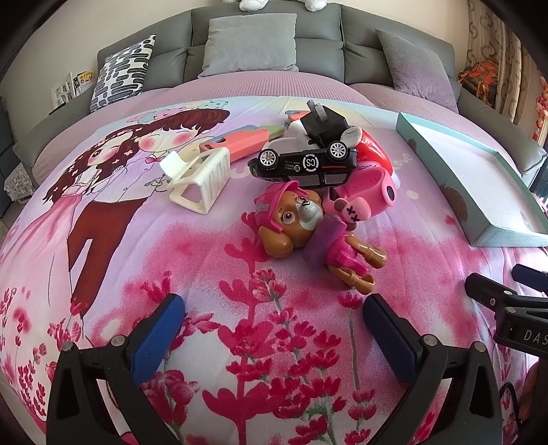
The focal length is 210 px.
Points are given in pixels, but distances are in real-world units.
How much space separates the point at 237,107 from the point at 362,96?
0.420 metres

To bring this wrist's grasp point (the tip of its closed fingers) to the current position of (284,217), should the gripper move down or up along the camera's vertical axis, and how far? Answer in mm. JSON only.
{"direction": "up", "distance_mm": 44}

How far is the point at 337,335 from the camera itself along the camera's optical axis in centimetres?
9.2

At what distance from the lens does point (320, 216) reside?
0.107 meters

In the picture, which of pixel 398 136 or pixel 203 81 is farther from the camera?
pixel 203 81

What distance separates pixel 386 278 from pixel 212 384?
112mm

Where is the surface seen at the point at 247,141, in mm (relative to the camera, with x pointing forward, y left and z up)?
(189, 25, 92)

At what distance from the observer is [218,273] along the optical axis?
116 mm

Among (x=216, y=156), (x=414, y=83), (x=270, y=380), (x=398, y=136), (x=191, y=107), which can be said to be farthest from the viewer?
(x=414, y=83)

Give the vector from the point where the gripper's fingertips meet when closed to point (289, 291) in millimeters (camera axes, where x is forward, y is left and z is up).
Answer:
(-21, -9, 5)

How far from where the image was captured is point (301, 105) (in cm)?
30.2

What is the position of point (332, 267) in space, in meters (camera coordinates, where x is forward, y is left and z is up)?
(0.101, -0.029, -0.016)

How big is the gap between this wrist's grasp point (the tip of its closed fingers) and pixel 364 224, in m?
0.079

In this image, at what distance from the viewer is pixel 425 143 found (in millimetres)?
184

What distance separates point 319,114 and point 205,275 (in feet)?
0.463

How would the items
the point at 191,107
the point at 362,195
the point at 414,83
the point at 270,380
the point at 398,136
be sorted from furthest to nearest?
the point at 414,83 > the point at 191,107 > the point at 398,136 > the point at 362,195 > the point at 270,380

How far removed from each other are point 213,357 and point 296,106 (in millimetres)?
353

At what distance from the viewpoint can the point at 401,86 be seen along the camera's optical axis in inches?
22.95

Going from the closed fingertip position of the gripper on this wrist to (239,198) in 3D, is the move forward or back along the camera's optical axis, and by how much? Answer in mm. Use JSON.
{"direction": "forward", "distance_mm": 27}

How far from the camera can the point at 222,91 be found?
1.417ft

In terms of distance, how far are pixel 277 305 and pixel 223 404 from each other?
5.8cm

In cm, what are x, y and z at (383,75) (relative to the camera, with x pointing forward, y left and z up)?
(66.0, -51.0, 74.2)

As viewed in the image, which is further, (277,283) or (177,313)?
(277,283)

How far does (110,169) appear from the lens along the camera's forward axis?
0.658 feet

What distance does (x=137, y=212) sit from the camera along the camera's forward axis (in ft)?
0.487

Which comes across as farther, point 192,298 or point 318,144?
point 318,144

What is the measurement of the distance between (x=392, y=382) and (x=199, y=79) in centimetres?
91.8
